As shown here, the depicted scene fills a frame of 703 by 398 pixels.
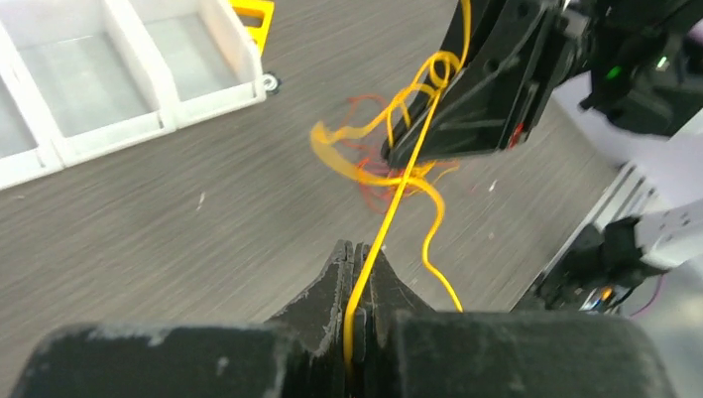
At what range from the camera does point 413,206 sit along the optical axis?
0.627 metres

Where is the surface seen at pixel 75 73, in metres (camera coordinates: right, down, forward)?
(-0.330, -0.150, 0.519)

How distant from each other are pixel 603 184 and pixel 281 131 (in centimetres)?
61.9

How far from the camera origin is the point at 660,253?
0.530 meters

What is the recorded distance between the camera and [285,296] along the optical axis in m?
0.516

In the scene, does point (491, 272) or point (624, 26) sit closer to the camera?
point (624, 26)

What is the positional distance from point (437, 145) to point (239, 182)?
0.337 metres

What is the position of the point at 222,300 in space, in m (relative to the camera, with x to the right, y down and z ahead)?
(-0.145, 0.114, 0.489)

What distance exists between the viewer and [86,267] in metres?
0.455

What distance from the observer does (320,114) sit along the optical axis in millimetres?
627

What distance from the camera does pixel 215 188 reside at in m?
0.533

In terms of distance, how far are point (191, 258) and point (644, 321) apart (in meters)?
0.728

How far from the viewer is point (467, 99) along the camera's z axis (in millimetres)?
253

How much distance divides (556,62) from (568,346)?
25.6 centimetres

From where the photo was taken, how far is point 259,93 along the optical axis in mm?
561

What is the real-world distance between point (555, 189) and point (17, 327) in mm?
772

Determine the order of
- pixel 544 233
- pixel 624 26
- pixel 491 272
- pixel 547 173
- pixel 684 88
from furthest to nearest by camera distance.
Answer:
pixel 547 173
pixel 544 233
pixel 491 272
pixel 684 88
pixel 624 26

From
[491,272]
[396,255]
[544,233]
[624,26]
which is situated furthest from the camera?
[544,233]

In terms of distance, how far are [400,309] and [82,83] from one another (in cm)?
56.7

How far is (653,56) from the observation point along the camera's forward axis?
0.287 m

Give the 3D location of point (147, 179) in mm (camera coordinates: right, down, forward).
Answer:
(-239, -23, 508)

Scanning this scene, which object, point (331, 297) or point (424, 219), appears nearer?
point (331, 297)

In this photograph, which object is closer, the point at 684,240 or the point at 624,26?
the point at 624,26
